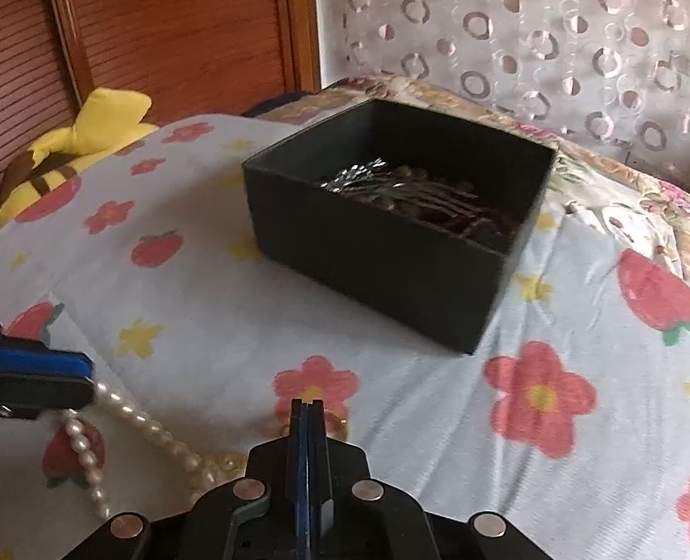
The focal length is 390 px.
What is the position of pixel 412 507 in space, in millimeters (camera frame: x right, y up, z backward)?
(16, -49, -73)

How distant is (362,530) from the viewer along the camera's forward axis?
0.234ft

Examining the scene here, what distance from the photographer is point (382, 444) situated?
0.446 ft

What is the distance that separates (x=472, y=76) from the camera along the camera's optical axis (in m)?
1.71

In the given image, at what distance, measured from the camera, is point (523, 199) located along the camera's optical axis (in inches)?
8.37

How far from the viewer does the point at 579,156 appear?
971mm

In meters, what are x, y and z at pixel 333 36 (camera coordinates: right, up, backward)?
(-0.030, 1.414, -1.938)

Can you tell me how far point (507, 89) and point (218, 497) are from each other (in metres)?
2.06

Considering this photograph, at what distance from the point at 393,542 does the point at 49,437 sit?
16.0cm

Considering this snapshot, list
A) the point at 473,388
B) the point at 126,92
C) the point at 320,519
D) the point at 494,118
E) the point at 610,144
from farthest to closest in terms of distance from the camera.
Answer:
the point at 610,144
the point at 494,118
the point at 126,92
the point at 473,388
the point at 320,519

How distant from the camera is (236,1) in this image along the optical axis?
0.87 m

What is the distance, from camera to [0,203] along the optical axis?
0.45m

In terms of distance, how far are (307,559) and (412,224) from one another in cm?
11.2

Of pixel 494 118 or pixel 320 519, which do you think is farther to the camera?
pixel 494 118

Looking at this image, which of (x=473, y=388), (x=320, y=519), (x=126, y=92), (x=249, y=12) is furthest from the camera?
(x=249, y=12)

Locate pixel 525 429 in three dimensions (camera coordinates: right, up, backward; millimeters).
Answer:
(75, -58, -137)

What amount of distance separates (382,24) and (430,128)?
1.99 meters

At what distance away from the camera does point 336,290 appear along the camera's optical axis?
19.4cm

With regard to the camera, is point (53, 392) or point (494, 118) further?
point (494, 118)

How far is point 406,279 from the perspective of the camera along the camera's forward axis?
0.517 feet

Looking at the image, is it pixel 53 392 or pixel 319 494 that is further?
pixel 53 392

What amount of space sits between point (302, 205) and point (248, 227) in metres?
0.08

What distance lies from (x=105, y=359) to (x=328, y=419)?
114mm
